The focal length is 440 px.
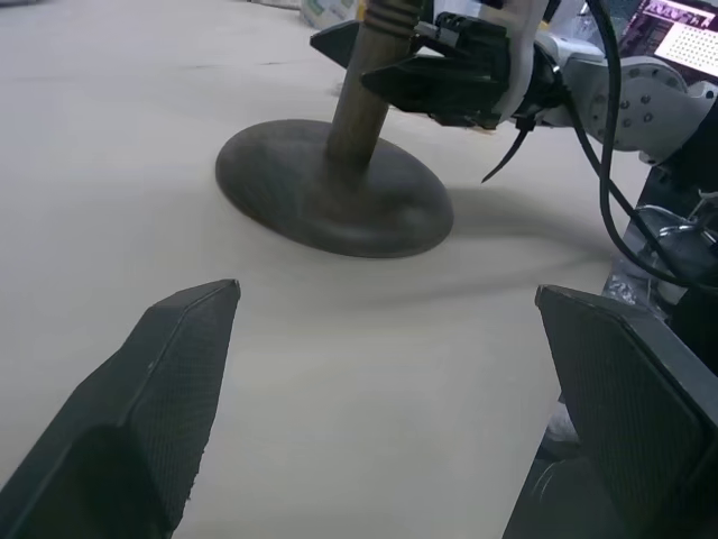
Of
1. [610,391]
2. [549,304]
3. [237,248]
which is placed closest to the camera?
[610,391]

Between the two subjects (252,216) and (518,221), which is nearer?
(252,216)

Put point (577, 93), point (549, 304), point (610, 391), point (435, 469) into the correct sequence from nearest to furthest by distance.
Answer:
point (610, 391) < point (549, 304) < point (435, 469) < point (577, 93)

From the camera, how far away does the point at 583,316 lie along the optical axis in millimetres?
82

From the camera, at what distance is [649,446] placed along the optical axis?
2.50 inches

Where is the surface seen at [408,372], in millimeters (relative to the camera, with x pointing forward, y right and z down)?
(175, 20, 40)

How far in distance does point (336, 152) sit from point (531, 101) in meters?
0.127

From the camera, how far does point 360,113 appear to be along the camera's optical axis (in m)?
0.261

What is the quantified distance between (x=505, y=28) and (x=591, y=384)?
225 millimetres

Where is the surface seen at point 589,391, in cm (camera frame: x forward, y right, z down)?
(7.9, 4.1, 2.2)

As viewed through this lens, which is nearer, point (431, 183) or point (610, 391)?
point (610, 391)

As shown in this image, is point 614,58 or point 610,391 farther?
point 614,58

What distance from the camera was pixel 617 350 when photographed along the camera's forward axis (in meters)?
0.071

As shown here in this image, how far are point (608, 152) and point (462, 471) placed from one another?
232 mm

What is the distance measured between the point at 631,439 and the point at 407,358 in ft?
0.379

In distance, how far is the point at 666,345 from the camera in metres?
0.067

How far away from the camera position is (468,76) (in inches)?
9.05

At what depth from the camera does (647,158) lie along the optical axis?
308 millimetres

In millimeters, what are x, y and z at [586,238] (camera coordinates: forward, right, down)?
(309, 159, -23)

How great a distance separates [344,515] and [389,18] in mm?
216

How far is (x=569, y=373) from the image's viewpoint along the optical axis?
0.087m

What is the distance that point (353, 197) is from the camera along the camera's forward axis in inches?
10.18
